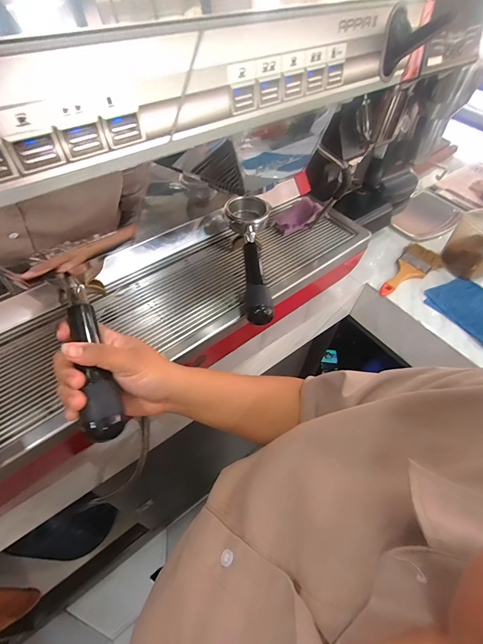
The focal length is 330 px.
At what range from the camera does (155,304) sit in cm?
49.1

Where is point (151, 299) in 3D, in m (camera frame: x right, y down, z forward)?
(-0.135, -0.034, 0.493)

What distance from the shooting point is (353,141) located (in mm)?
693

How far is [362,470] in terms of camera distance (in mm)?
247

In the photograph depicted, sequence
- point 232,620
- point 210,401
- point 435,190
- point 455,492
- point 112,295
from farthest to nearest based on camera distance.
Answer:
1. point 435,190
2. point 112,295
3. point 210,401
4. point 232,620
5. point 455,492

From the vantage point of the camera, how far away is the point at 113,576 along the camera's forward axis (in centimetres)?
118.0

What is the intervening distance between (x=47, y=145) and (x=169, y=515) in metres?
1.251

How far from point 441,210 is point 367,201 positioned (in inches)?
13.80

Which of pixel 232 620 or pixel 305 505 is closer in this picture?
pixel 232 620

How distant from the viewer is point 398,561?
0.153m

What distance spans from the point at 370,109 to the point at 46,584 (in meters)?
1.565

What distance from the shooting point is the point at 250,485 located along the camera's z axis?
313 millimetres

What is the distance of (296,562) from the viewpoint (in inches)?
8.85

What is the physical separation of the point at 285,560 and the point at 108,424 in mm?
175

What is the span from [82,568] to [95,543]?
0.115 m

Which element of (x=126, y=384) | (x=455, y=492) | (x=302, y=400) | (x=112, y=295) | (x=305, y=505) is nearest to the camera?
(x=455, y=492)

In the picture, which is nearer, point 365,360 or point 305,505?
point 305,505

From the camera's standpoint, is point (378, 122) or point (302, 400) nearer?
point (302, 400)

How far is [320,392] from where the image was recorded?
1.289 ft

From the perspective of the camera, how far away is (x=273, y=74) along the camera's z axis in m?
0.285

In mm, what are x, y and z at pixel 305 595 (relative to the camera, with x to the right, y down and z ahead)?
(39, 168, 203)

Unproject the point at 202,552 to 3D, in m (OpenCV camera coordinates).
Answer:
(-0.032, 0.190, 0.272)

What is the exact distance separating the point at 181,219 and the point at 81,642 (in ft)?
4.477
